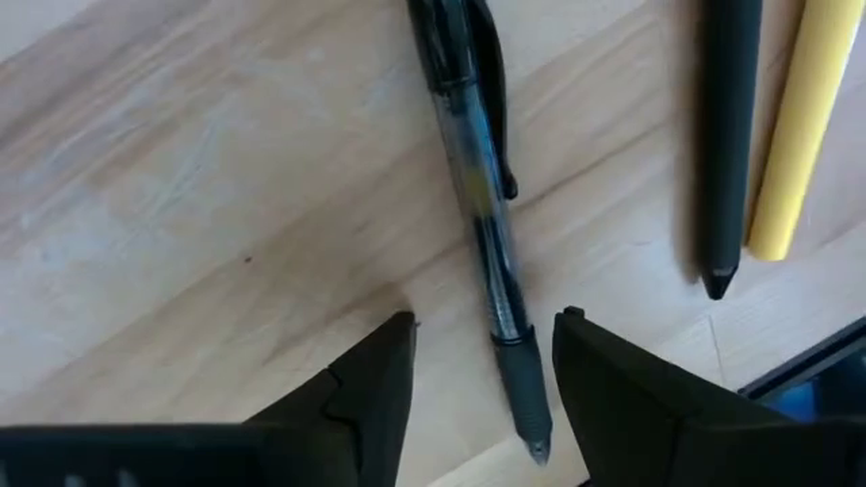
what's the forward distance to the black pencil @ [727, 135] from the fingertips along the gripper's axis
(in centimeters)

Approximately 0.7 cm

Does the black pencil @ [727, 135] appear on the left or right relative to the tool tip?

Right

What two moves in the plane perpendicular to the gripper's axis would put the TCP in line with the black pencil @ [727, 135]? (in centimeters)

Right by 5.7 cm; up by 4.5 cm

